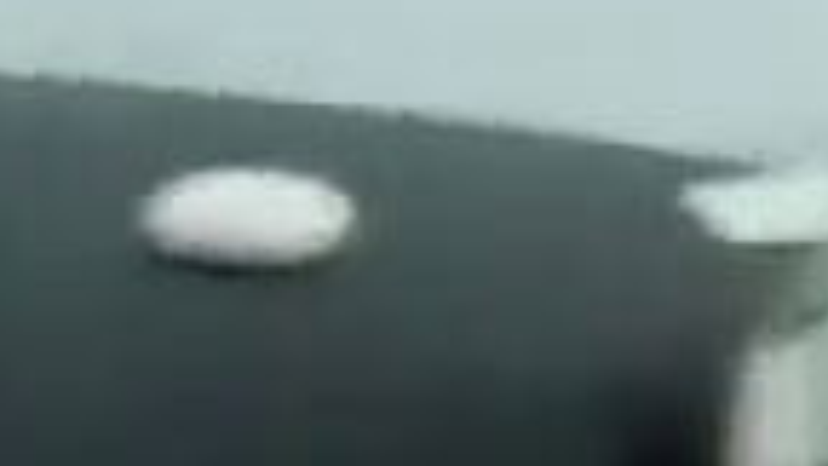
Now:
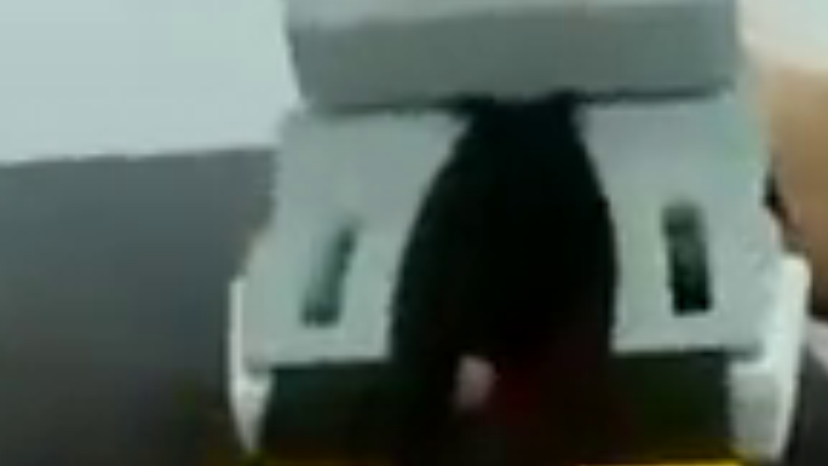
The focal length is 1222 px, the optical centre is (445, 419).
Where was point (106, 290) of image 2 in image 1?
[489, 255]
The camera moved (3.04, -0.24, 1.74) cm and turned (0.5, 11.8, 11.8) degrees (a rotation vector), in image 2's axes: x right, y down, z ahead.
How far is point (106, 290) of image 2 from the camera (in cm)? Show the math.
Match in image 1: (489, 255)
Lens distortion: too large to triangulate
Depth by eye ≈ 40.8 cm
